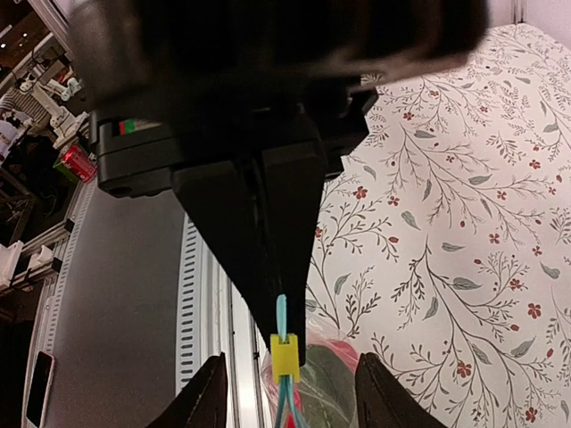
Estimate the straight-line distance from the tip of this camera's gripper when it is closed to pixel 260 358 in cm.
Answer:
24.2

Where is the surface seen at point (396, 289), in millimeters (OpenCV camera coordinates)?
(116, 81, 300)

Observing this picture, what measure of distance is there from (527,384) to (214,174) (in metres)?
0.319

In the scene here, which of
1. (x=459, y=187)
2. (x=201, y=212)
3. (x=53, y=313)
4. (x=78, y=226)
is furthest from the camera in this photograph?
(x=78, y=226)

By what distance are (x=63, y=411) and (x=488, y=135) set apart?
802mm

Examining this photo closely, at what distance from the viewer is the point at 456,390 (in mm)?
219

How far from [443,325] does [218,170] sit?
277mm

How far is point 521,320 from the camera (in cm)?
22.7

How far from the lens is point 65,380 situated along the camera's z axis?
376 mm

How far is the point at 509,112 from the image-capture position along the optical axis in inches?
14.36

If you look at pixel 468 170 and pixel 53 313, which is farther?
pixel 53 313

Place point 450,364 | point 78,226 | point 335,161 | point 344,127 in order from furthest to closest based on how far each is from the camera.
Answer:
point 78,226 → point 450,364 → point 335,161 → point 344,127

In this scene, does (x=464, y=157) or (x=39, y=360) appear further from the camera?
(x=39, y=360)

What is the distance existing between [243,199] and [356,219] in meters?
0.297

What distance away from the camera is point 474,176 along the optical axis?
0.335 meters

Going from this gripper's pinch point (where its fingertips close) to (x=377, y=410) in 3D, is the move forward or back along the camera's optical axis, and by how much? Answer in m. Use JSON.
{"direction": "back", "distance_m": 0.026}

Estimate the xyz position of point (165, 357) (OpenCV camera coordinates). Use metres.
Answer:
(-0.158, 0.189, 0.345)

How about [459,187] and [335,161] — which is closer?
[335,161]

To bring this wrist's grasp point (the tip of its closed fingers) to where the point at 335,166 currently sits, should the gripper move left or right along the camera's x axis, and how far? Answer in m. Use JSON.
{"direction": "right", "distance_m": 0.021}

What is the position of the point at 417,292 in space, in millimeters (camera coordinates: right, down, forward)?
(136, 84, 288)

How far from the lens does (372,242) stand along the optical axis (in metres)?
0.340

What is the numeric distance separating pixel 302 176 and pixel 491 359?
27.5 centimetres

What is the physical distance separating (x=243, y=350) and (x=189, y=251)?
0.178m

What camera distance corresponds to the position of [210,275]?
0.396 m

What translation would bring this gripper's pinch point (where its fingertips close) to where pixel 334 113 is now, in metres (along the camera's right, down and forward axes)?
(0.015, -0.087, 0.010)

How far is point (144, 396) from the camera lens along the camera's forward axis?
1.049 feet

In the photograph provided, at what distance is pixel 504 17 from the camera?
20.68 inches
